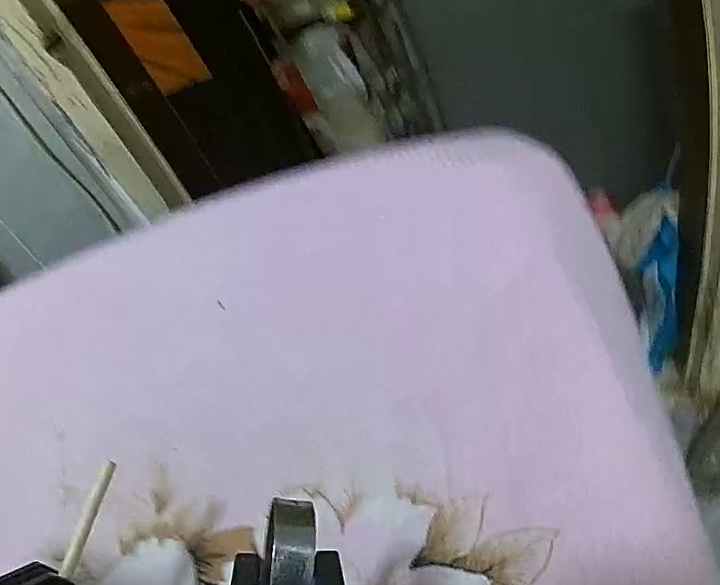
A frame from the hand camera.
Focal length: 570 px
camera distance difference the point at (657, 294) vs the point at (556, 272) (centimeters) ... 69.0
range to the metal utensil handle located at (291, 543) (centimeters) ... 9.2
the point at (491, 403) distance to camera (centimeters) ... 18.3
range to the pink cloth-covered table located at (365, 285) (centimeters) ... 23.9
